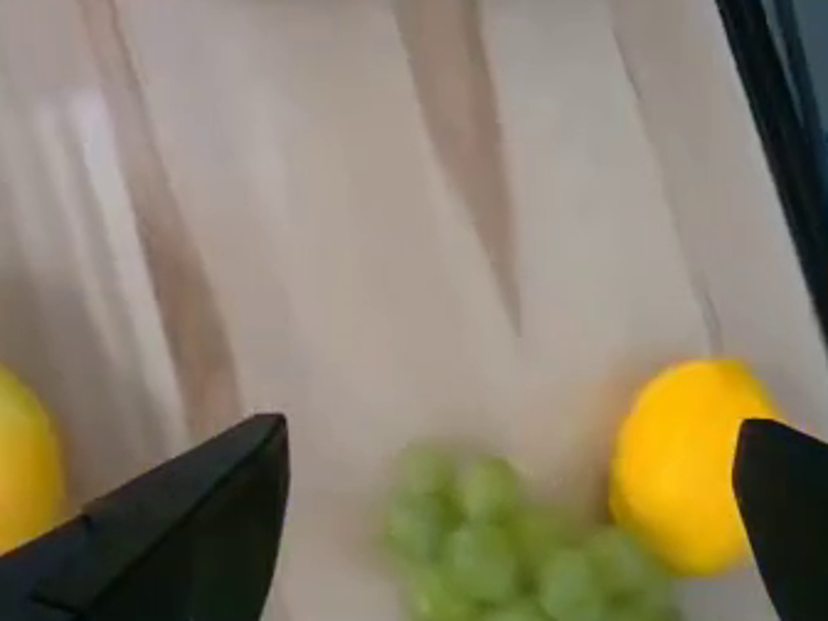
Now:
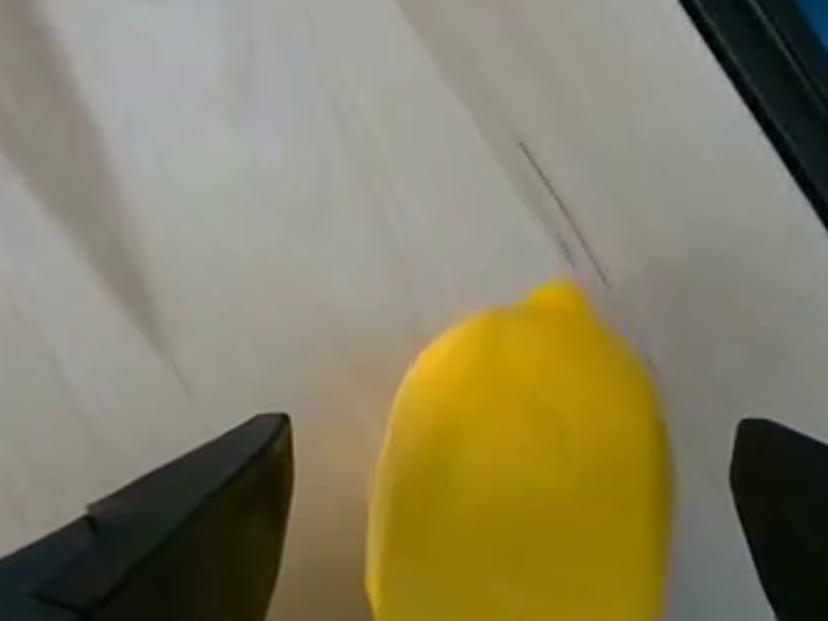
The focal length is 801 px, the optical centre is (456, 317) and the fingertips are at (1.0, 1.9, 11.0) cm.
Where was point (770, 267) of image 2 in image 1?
[808, 389]
